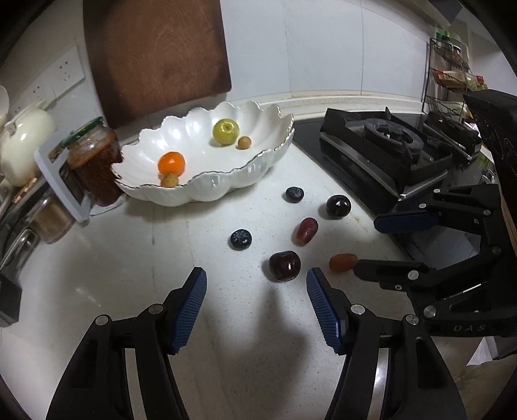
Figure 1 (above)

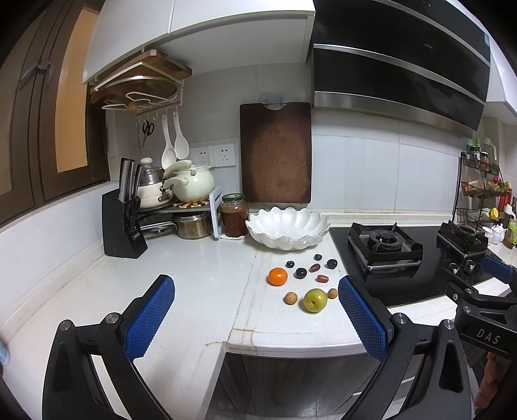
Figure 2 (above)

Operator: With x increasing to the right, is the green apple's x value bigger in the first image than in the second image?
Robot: No.
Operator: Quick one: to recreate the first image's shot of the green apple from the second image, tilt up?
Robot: No.
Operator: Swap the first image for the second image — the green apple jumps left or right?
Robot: Right.
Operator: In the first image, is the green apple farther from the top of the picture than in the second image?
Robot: No.
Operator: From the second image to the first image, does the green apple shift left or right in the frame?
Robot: Left.
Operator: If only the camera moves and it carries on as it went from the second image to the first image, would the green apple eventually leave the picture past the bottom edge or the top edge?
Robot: The top edge.
